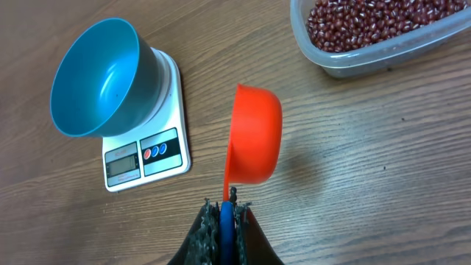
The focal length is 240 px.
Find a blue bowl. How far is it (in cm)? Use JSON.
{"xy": [105, 91], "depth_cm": 38.2}
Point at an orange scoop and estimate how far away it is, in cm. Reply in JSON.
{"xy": [257, 116], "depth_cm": 13.3}
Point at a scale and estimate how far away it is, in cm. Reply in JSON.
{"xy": [146, 154], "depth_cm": 34.5}
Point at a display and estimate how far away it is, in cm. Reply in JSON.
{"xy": [123, 165], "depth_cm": 35.9}
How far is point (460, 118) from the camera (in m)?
0.223
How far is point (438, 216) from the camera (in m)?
0.210
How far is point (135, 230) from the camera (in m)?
0.341
